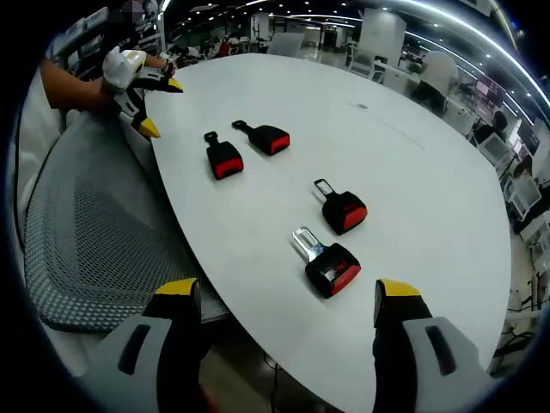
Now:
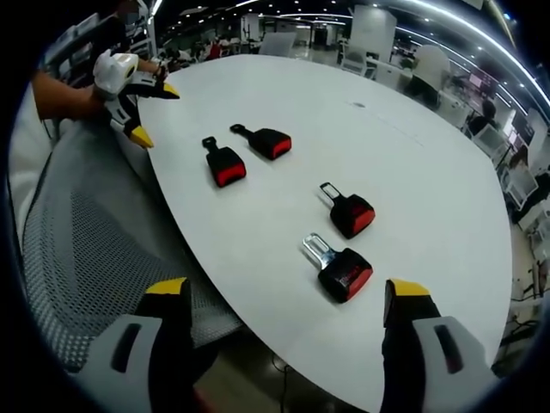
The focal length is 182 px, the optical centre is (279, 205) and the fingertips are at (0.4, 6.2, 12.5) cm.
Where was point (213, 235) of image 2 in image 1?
[208, 225]
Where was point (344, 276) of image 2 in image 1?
[330, 270]
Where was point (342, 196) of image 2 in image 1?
[335, 193]
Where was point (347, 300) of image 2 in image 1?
[333, 295]
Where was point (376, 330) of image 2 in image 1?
[366, 330]
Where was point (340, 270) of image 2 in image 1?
[327, 264]
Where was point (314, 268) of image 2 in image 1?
[302, 261]
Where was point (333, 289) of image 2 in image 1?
[319, 283]
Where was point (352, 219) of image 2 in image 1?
[343, 215]
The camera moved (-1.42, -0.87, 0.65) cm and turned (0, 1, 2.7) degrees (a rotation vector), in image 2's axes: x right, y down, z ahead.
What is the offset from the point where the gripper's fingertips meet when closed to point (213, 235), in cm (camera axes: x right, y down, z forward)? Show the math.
In image 1: (208, 225)
Lens distortion: small
Without the rotation = (208, 225) rotated by (0, -1, -2.7) degrees = (205, 229)
Shift in x = 205 - 213 = -8 px, too small to triangulate
Depth by eye ~ 22.6 cm
Right of the camera ~ -8.7 cm
Down from the camera ~ 3.9 cm
Offset = (right, down, depth) - fingertips = (-8.7, 3.9, 22.6) - (0.4, 6.2, 12.5) = (-9.1, -2.3, 10.1) cm
Is that point where the fingertips would close? no
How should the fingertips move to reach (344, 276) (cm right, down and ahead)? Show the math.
In image 1: (330, 270)
Lens distortion: too large to triangulate
Depth by eye ~ 17.6 cm
Right of the camera ~ 7.0 cm
Down from the camera ~ 7.6 cm
Offset = (right, down, depth) - fingertips = (7.0, 7.6, 17.6) - (0.4, 6.2, 12.5) = (6.6, 1.4, 5.1) cm
Is that point where the fingertips would close? no
